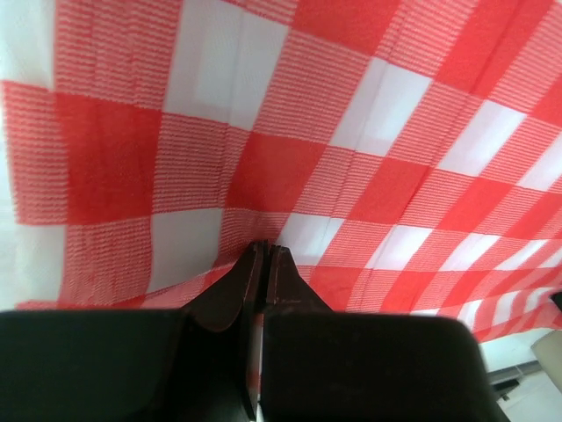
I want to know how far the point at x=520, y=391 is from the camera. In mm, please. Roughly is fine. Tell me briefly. I'd say 656 millimetres.
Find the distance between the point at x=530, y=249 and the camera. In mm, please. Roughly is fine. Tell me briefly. Depth: 225 millimetres.
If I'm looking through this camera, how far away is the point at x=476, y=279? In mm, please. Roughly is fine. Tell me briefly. Roughly 234 millimetres.
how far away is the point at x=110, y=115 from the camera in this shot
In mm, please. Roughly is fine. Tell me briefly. I'd say 91 millimetres.
